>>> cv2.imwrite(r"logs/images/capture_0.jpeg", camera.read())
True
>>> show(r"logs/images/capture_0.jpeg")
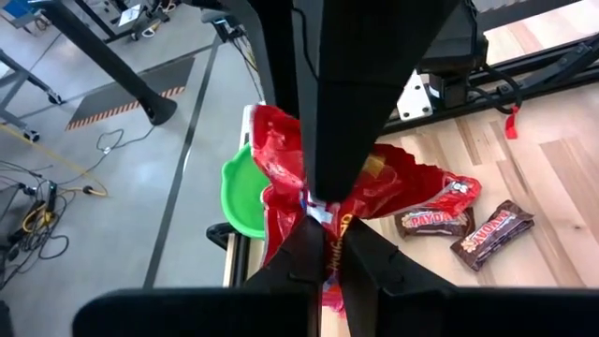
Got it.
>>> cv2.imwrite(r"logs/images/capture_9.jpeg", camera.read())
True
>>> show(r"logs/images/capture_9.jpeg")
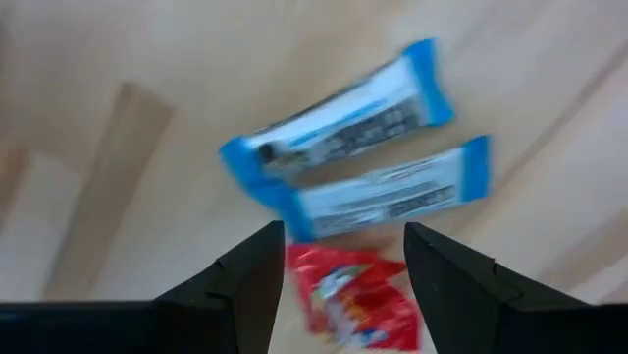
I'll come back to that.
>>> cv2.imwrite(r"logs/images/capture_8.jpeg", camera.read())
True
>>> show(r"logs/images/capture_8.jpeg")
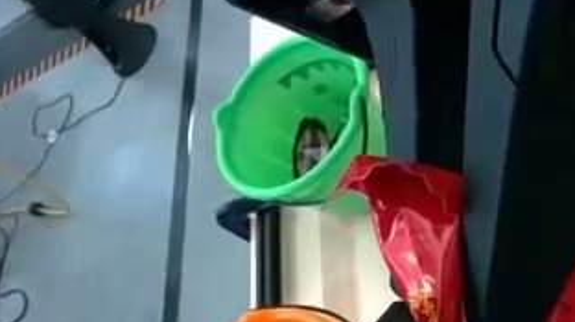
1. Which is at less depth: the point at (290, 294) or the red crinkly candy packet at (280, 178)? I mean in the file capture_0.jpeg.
The point at (290, 294).
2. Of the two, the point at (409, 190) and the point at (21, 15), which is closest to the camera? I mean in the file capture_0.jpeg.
The point at (409, 190).
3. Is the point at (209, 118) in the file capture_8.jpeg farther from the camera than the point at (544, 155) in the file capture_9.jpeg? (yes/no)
Yes.
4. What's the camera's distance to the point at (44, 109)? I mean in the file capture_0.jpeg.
335 centimetres.
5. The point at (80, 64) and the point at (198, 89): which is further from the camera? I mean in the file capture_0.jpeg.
The point at (80, 64).
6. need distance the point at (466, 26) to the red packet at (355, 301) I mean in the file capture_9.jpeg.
13 centimetres.
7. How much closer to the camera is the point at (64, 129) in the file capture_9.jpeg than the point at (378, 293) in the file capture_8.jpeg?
43 centimetres.
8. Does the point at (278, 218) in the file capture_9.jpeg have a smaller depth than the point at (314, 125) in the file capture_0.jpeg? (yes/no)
No.
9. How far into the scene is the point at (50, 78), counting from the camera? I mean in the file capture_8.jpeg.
317 centimetres.
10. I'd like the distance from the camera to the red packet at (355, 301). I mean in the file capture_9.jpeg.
15 centimetres.
